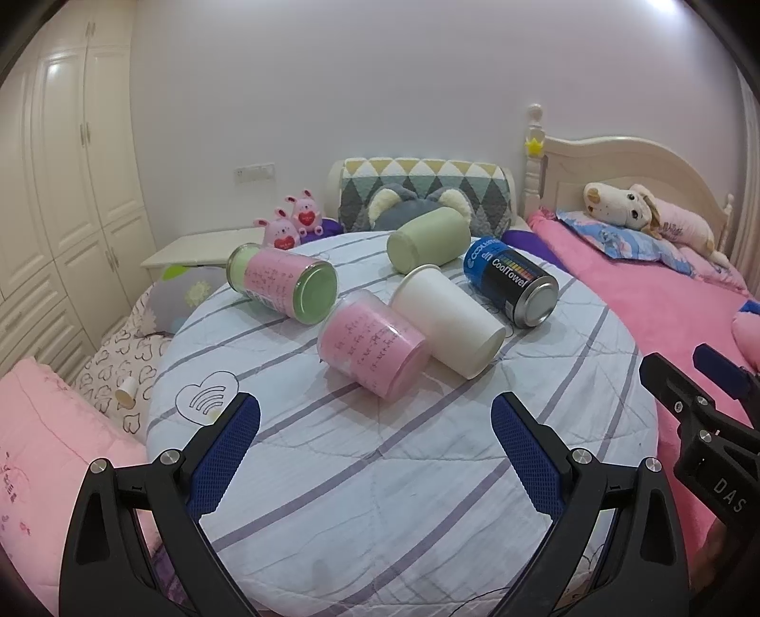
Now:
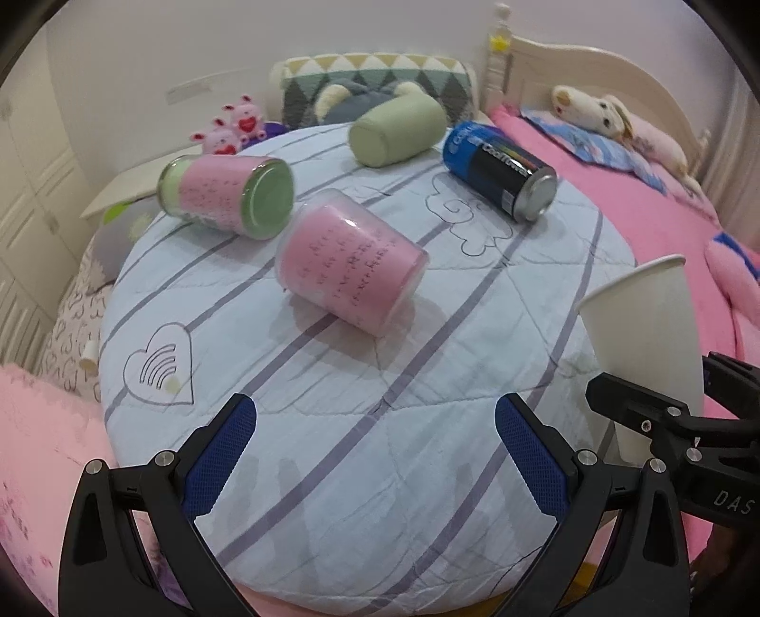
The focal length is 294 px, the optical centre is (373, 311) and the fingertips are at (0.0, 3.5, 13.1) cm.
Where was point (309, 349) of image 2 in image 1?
[332, 405]
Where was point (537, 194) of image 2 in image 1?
[536, 303]
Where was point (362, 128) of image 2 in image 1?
[396, 241]
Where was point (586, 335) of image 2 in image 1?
[564, 416]
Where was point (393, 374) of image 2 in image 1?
[388, 433]
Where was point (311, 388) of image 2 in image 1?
[324, 434]
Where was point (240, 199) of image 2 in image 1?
[293, 289]
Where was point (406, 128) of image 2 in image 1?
[434, 242]
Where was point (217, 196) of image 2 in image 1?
[275, 283]
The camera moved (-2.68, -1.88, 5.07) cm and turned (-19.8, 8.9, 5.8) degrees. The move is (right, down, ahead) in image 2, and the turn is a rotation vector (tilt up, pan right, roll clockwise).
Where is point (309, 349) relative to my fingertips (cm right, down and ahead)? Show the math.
Same point in image 1: (332, 405)
Lens distortion: too large to triangulate
Depth by eye ~ 16.5 cm
Right of the camera = (x - centre x) * depth / focal length = (309 - 373) * 16.5 / 294 = -3.6 cm
Down from the camera = (y - centre y) * depth / focal length = (349 - 311) * 16.5 / 294 = 2.1 cm
Offset = (right, down, depth) - fingertips = (-3.6, 2.1, 16.5) - (0.0, 3.5, 13.1) = (-3.6, -1.4, 3.4) cm
If I closed now, would that point be between the fingertips? no
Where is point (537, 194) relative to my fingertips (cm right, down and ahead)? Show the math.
Same point in image 1: (536, 303)
Lens distortion: too large to triangulate
Depth by eye ~ 21.2 cm
Right of the camera ~ 14.3 cm
Down from the camera ~ -10.2 cm
Offset = (right, down, depth) - fingertips = (14.3, -10.2, 21.2) - (0.0, 3.5, 13.1) = (14.3, -13.7, 8.1) cm
If I closed now, would that point be between the fingertips? no
